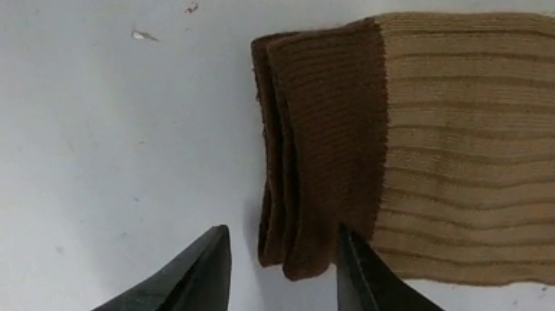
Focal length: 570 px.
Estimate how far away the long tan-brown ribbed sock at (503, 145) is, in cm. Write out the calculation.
Real size ≈ 7.7 cm
Opposite edges: (495, 284), (511, 14)
Apparent size = √((511 - 495)² + (284 - 14)²) = 270 px
Depth = focal length × real size / apparent size = 570 × 7.7 / 270 = 16.3 cm
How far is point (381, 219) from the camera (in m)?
0.154
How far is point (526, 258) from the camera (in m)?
0.164
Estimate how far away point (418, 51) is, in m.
0.141
